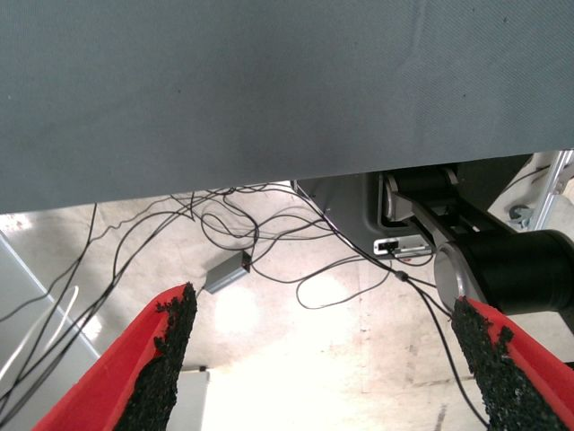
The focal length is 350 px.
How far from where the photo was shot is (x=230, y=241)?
4.633 ft

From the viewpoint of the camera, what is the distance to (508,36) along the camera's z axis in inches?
7.05

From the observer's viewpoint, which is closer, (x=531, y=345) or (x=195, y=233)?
(x=531, y=345)

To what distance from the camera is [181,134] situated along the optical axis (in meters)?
0.200

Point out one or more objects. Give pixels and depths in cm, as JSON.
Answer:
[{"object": "small grey box", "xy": [228, 269], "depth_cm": 145.0}]

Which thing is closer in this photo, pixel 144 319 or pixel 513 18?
pixel 144 319

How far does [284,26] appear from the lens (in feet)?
0.558

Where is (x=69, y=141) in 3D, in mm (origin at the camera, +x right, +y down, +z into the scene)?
(-128, -44, 198)

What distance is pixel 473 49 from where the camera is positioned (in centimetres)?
18.2

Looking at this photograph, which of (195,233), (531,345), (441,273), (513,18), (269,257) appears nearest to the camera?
(531,345)

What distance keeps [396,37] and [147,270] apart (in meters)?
1.507

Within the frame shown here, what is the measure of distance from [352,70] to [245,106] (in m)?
0.061

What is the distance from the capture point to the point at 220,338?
182.0cm

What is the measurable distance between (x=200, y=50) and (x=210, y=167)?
0.066 m

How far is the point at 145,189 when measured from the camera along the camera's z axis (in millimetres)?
220

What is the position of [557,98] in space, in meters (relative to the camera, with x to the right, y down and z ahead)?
(0.154, -0.070, 0.201)

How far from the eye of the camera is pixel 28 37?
167mm

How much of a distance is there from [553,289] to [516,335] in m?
0.518
